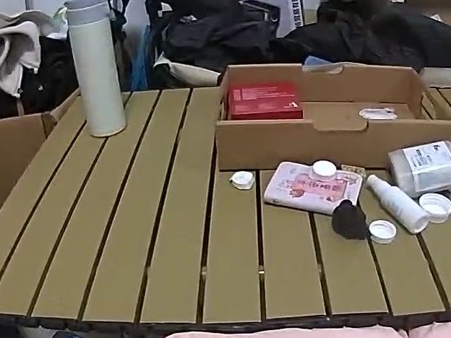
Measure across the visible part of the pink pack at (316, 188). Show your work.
True span ≈ 10.4 cm
Edges: (271, 180), (359, 197)
Span in the image = √((359 - 271)² + (197 - 180)²) = 90 px
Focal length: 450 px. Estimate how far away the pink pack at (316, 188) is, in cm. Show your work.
Depth = focal length · true span / span in the image = 450 · 10.4 / 90 = 52.0 cm
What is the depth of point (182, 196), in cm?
52.7
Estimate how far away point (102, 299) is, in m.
0.401
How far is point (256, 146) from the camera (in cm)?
53.3
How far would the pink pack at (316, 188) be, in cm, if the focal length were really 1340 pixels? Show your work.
Depth = focal length · true span / span in the image = 1340 · 10.4 / 90 = 154.8 cm
